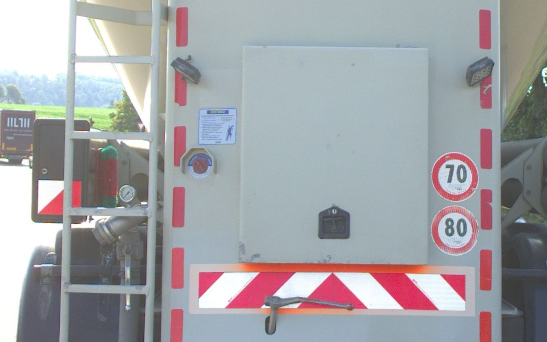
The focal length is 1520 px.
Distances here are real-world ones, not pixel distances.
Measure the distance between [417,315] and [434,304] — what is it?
86 millimetres

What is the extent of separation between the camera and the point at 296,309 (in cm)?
585

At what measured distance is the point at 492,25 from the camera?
612 cm

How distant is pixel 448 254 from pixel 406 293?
0.77 ft

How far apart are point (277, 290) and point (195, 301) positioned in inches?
14.9

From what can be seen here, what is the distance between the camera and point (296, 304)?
19.1ft

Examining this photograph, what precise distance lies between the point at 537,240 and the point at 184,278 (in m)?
2.40

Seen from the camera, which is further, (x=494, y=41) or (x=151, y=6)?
(x=151, y=6)

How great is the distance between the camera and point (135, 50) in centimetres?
707

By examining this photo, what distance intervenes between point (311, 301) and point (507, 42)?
4.43 feet

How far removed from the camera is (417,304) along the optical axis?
229 inches

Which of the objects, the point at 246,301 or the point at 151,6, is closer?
the point at 246,301

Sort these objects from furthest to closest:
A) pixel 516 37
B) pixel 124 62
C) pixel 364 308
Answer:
pixel 516 37
pixel 124 62
pixel 364 308

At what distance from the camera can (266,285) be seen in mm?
5897

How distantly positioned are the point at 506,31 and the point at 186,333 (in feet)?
5.86

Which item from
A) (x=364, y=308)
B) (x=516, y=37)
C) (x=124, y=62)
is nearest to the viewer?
(x=364, y=308)

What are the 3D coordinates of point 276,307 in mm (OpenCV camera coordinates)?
(11, 526, 5894)

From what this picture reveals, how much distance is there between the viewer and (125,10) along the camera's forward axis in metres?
6.83

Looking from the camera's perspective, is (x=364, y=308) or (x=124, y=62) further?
(x=124, y=62)

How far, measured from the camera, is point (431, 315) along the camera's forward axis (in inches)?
231

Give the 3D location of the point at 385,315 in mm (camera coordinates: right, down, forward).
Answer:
(431, 551, 5829)

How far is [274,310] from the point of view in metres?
5.86

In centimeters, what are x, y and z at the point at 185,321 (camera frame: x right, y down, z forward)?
(-34, 58, 594)
